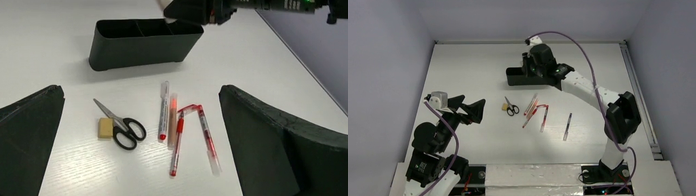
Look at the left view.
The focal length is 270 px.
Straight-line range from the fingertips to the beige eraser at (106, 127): 31.7 cm.
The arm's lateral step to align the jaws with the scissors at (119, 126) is 4.9 cm left.
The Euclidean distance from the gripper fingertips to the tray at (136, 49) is 37.0 cm.
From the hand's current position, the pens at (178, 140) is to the right.
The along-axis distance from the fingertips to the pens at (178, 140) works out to 11.0 cm.
